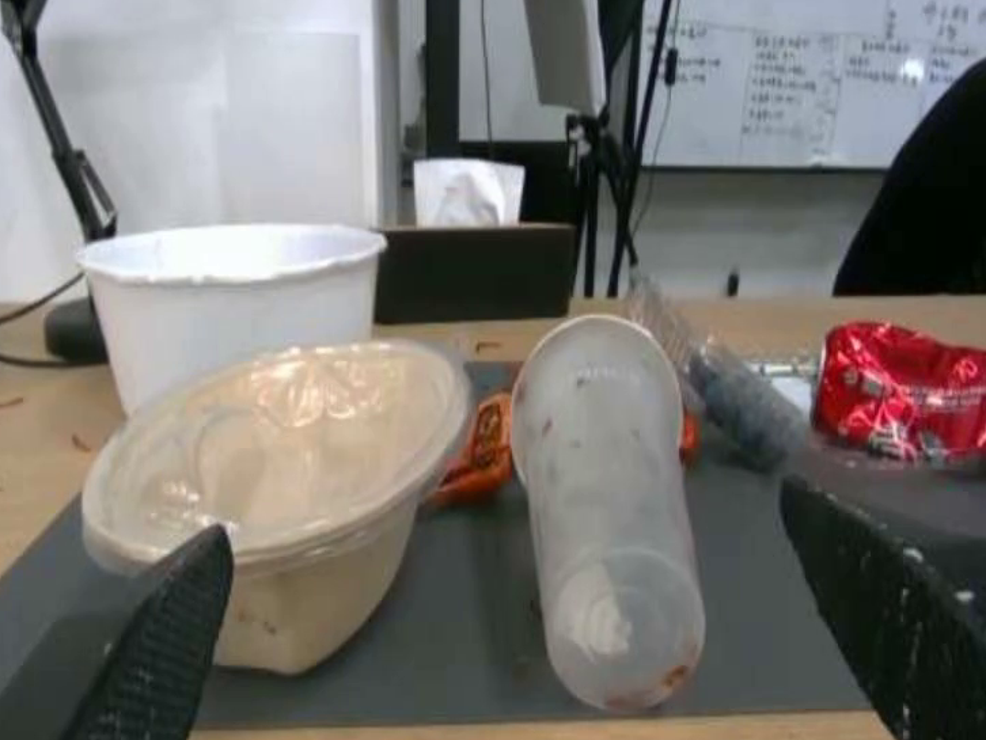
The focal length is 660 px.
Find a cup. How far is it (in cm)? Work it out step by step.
Location: (607, 515)
Edge pixels: (529, 522), (685, 505)
Apparent size = sqrt((685 - 529)**2 + (522 - 505)**2) = 157 px
Physical size ~ 6.1 cm
Distance = focal length * physical size / apparent size = 660 * 6.1 / 157 = 25.6 cm
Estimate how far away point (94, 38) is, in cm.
73.6
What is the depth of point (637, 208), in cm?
273.5
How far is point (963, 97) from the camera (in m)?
1.602
